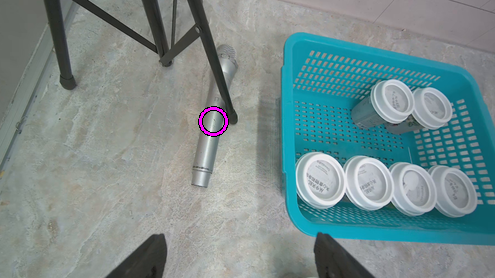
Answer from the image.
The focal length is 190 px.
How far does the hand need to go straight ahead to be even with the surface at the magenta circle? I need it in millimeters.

208 mm

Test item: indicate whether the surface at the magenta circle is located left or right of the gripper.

left

